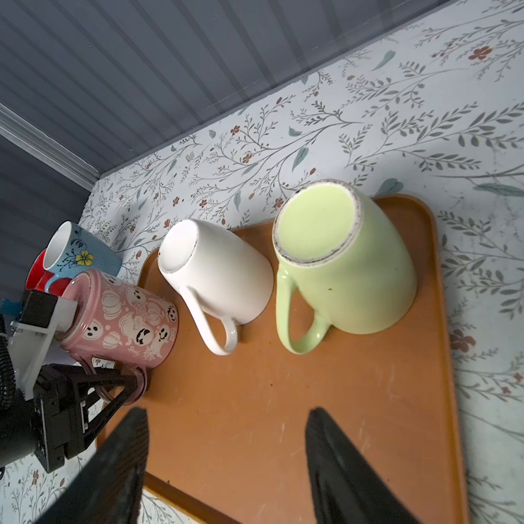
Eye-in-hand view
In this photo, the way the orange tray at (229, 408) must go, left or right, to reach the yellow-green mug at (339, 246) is right.
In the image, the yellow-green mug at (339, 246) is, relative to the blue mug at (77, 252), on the right.
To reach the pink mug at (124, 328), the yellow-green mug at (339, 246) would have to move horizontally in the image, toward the left.
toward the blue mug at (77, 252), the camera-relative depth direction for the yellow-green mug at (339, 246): farther
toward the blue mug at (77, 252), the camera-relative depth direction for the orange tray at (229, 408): farther
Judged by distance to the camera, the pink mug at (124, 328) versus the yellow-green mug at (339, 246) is farther.
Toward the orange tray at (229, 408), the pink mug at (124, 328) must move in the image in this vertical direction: down.
